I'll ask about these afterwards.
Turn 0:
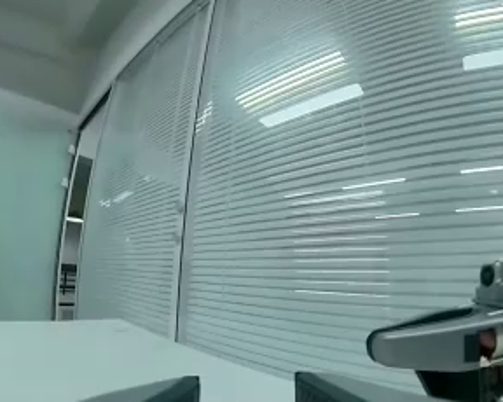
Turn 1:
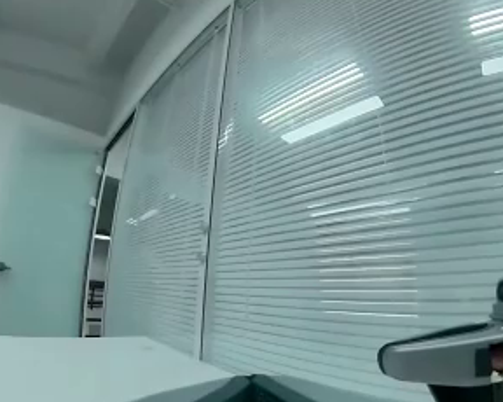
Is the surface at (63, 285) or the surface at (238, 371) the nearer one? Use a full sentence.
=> When the surface at (63, 285) and the surface at (238, 371) are compared by distance to the camera, the closer is the surface at (238, 371).
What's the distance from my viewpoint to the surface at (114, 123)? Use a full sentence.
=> The distance from the camera to the surface at (114, 123) is 2466 millimeters.
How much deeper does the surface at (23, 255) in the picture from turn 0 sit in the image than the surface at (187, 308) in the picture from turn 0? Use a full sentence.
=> The extra depth of the surface at (23, 255) in the picture from turn 0 over the surface at (187, 308) in the picture from turn 0 is 1089 millimeters.
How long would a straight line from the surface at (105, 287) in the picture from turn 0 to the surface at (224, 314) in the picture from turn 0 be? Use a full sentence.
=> From the surface at (105, 287) in the picture from turn 0 to the surface at (224, 314) in the picture from turn 0 it is 801 millimeters.
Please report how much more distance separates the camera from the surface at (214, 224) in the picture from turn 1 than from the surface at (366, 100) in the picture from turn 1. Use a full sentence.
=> The surface at (214, 224) in the picture from turn 1 sits deeper in the scene than the surface at (366, 100) in the picture from turn 1, by 252 millimeters.
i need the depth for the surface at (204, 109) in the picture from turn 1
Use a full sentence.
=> The depth of the surface at (204, 109) in the picture from turn 1 is 1151 millimeters.
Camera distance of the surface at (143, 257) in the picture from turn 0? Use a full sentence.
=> Looking through the camera, the surface at (143, 257) in the picture from turn 0 is about 955 millimeters away.
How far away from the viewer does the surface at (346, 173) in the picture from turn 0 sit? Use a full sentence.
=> From where the picture was taken, the surface at (346, 173) in the picture from turn 0 is about 568 millimeters away.
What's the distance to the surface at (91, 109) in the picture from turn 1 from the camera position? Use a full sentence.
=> The camera is separated from the surface at (91, 109) in the picture from turn 1 by 2645 millimeters.
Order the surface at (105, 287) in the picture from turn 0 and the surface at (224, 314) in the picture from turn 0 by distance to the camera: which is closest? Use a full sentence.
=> Depth-wise, of the surface at (105, 287) in the picture from turn 0 and the surface at (224, 314) in the picture from turn 0, the nearer is the surface at (224, 314) in the picture from turn 0.
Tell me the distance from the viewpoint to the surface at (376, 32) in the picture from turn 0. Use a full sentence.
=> Along the camera's viewing axis, the surface at (376, 32) in the picture from turn 0 is 607 millimeters out.
